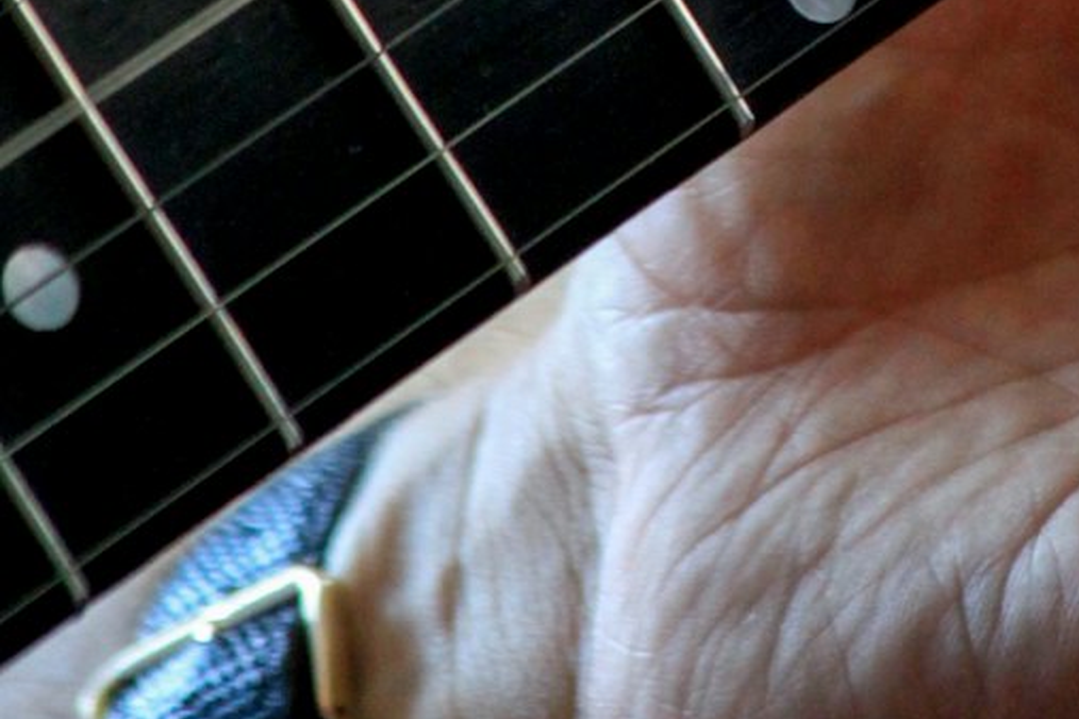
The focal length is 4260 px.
The Euclidean distance from the metal buckle near x=233, y=615 to the fret wire near x=371, y=47 measures 3.3 in.
In this photo, of the fret wire near x=371, y=47 and the metal buckle, the one closer to the camera is the fret wire.
